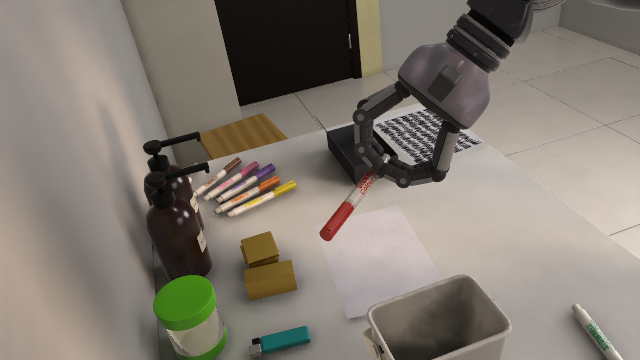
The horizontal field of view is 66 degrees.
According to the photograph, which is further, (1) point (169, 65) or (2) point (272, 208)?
(1) point (169, 65)

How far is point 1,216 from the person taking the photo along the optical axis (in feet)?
1.053

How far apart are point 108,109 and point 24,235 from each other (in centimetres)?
52.6

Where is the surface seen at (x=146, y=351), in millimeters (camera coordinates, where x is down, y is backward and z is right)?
(209, -597, -212)

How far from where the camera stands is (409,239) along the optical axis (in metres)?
0.768

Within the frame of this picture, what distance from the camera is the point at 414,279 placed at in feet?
2.292

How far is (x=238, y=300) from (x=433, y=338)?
11.56 inches

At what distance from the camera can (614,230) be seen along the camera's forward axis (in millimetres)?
1764

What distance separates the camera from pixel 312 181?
3.057ft

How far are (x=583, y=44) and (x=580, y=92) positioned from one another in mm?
710

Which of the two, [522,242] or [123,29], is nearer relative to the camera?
[522,242]

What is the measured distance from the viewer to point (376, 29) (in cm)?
301.1

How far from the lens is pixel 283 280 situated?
69.4cm

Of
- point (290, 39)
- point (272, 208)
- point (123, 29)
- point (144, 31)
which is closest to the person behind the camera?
point (272, 208)

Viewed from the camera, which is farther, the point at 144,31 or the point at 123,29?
the point at 144,31

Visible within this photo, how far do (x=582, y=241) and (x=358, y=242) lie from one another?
0.329m

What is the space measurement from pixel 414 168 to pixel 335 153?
47.8 centimetres

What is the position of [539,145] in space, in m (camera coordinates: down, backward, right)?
(-0.160, -2.270, 1.017)

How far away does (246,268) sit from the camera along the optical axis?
0.760 meters

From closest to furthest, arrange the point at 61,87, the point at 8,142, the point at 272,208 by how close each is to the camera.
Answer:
1. the point at 8,142
2. the point at 61,87
3. the point at 272,208

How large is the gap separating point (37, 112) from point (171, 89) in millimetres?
1450

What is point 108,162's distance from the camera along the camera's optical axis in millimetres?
702

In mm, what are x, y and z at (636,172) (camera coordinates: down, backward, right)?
(-31, -2018, 1304)
